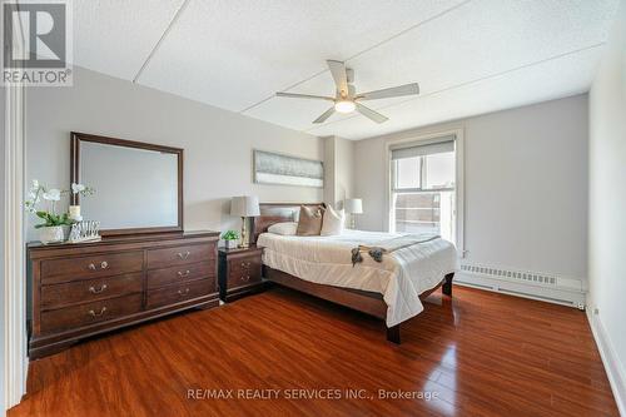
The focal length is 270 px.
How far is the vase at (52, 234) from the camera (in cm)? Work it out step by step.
Edge pixels: (38, 235), (64, 235)
Physical size ≈ 21.7 cm
Size in pixels = 64 − 38 = 26 px
Depth = focal length × physical size ÷ size in pixels = 270 × 21.7 ÷ 26 = 225.3 cm
